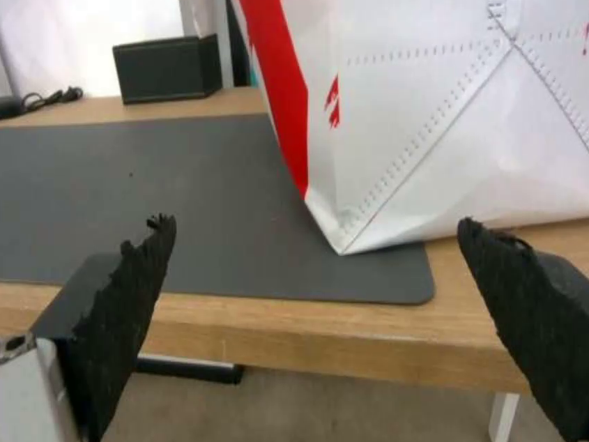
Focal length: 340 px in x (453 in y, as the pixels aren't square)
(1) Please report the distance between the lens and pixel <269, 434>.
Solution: 42.3 inches.
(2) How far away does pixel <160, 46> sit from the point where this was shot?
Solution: 28.5 inches.
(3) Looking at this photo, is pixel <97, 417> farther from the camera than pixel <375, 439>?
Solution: No.
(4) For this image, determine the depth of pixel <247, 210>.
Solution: 11.7 inches.
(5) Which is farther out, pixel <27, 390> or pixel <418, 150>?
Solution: Pixel <418, 150>.
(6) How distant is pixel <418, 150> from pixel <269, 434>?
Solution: 40.6 inches.
